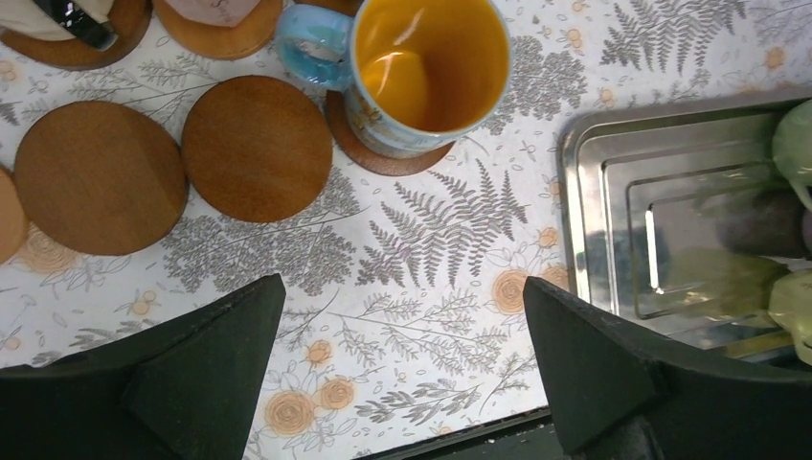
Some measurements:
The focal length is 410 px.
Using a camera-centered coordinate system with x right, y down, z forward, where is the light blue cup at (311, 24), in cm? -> (-5.0, -10.8, 21.1)
